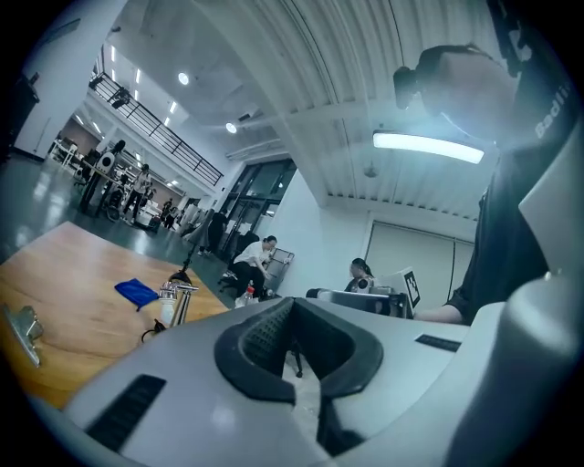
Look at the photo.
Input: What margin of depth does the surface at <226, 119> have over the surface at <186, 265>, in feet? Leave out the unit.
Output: 9.9
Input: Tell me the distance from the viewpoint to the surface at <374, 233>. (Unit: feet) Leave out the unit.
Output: 8.4
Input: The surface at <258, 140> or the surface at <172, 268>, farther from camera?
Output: surface at <258, 140>
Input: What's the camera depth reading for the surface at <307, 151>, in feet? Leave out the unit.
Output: 6.4
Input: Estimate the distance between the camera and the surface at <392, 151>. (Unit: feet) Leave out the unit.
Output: 4.7
